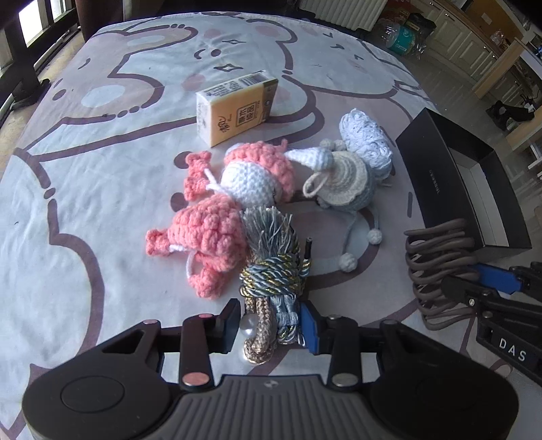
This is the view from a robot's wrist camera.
1. Find the distance between point (390, 155) and the camera.
Options: 0.10 m | 0.21 m
0.21 m
2. Find the distance between point (70, 248) and the camera.
Options: 0.07 m | 0.11 m | 0.16 m
0.16 m
3. Find the distance between point (362, 236) and the camera.
Options: 0.22 m | 0.13 m | 0.64 m | 0.37 m
0.22 m
4. Find the distance between point (245, 202) and the camera.
Options: 0.10 m | 0.17 m
0.17 m
5. Find the distance between point (341, 72) and the camera.
Options: 0.49 m | 0.32 m | 0.74 m | 1.13 m
0.32 m
6. Find the distance between point (349, 43) and the camera.
Options: 0.64 m | 0.39 m
0.39 m
